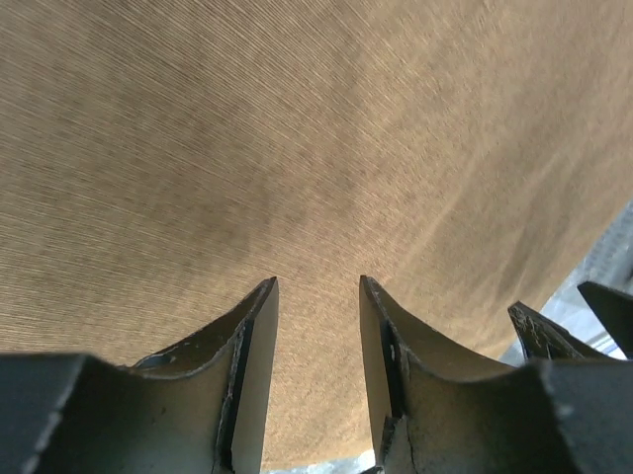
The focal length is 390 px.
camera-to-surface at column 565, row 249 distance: 327 mm
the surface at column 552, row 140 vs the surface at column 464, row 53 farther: the surface at column 552, row 140
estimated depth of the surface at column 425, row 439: 60 mm
